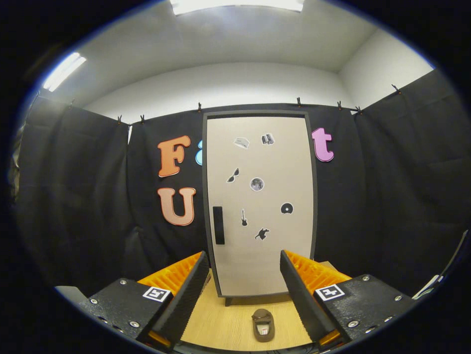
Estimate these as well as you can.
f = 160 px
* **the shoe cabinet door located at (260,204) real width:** 0.369 m
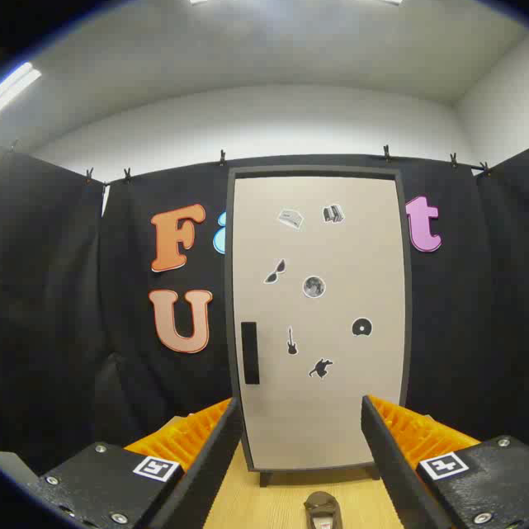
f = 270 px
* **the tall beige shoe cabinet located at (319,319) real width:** 0.338 m
